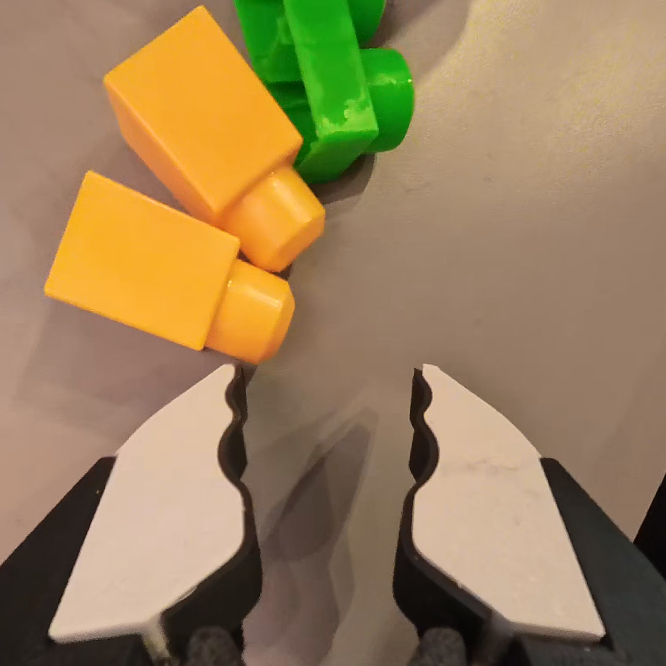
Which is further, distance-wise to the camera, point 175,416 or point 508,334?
point 508,334

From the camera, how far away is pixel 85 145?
14.1 cm

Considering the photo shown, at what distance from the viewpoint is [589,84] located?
0.642 feet

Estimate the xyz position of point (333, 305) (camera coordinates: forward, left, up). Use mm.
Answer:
(159, 0, 7)

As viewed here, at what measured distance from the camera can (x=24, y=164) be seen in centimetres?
13.6

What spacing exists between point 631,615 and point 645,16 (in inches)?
9.37

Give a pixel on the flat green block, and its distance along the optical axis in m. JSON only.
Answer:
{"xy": [305, 31], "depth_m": 0.127}

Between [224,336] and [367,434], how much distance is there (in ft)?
0.22

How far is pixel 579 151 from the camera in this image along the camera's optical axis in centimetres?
19.3

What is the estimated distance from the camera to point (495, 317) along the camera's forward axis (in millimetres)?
178

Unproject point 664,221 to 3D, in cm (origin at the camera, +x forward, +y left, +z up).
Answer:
(20.4, -14.5, 4.5)

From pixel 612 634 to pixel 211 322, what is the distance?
10.5 cm

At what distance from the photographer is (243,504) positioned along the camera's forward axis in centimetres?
7.5

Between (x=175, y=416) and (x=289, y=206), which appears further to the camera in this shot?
(x=289, y=206)

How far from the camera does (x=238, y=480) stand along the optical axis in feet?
0.32

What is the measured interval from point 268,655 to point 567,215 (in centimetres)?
20.8

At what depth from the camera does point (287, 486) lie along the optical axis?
149mm
